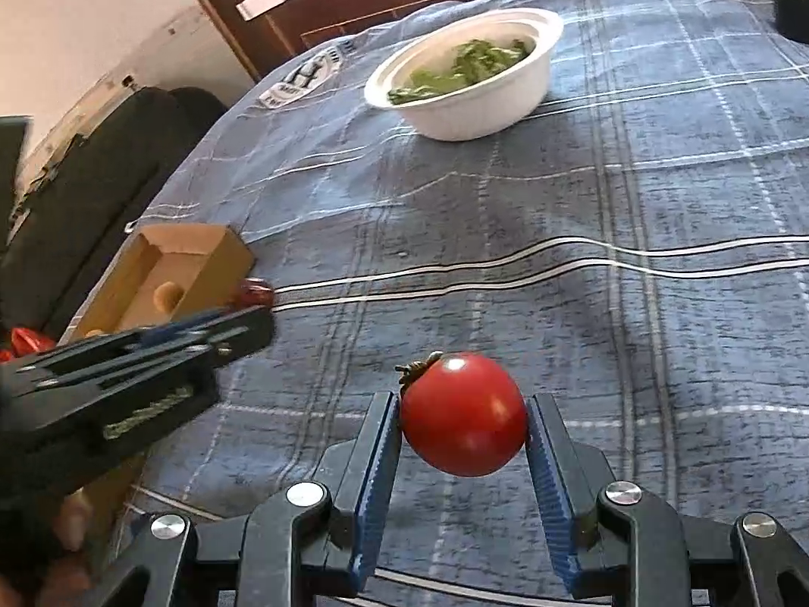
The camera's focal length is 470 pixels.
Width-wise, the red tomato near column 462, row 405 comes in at 3.1cm.
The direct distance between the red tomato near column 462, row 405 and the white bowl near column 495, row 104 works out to 22.7cm.
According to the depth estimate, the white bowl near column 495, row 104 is 28.3cm from the camera.
